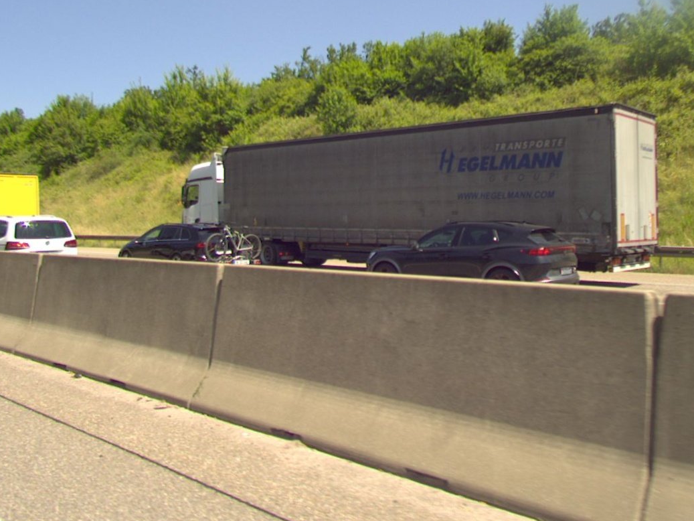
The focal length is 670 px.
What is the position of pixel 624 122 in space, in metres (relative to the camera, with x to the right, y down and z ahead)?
(5.71, -2.76, 13.48)

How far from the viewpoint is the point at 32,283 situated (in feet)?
26.0

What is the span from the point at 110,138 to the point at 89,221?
67.0ft

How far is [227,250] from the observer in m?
17.9

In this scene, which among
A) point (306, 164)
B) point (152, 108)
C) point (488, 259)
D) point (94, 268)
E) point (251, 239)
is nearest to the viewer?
point (94, 268)

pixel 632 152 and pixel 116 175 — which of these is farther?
pixel 116 175

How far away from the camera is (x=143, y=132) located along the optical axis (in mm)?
64883

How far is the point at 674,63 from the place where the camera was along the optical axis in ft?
104

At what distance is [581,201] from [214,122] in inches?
1841

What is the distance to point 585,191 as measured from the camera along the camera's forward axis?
14.2 m

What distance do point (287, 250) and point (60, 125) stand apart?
61076 mm

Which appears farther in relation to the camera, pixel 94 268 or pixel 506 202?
pixel 506 202

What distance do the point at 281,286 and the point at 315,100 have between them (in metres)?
38.2

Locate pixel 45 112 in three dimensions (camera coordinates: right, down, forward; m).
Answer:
(-35.96, -17.23, 79.57)

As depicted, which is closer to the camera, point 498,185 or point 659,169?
point 659,169

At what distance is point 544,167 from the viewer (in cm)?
1476

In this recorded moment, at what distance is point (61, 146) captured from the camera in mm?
72429

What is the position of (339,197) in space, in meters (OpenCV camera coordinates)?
(-0.20, -1.77, 19.11)

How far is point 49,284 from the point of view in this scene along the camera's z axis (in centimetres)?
767

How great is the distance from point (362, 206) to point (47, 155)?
6234cm

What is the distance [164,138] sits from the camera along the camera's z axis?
64.0m

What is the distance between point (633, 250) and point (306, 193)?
977cm

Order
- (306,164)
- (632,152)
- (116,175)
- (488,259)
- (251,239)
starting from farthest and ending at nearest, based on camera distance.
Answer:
(116,175), (306,164), (251,239), (632,152), (488,259)
